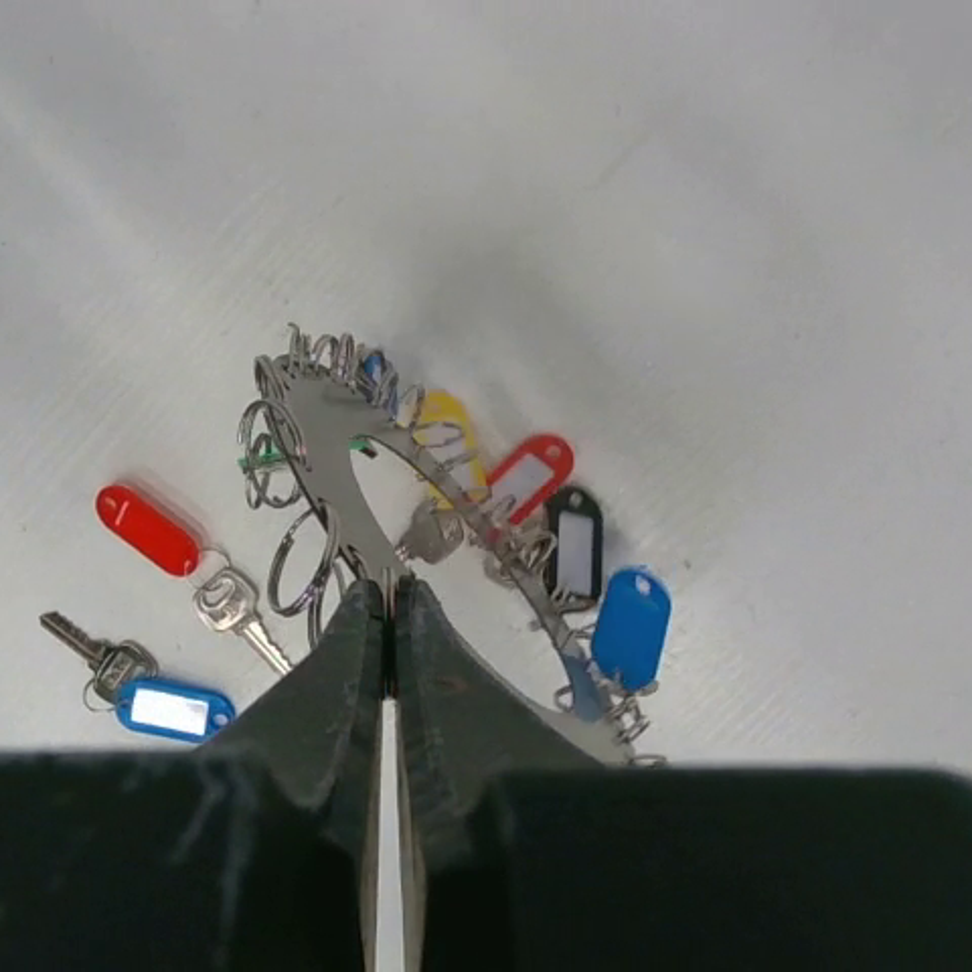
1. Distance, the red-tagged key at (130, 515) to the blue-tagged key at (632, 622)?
200 mm
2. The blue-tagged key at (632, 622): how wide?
26 mm
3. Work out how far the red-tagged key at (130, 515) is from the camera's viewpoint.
348 mm
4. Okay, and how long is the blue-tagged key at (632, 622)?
44 mm
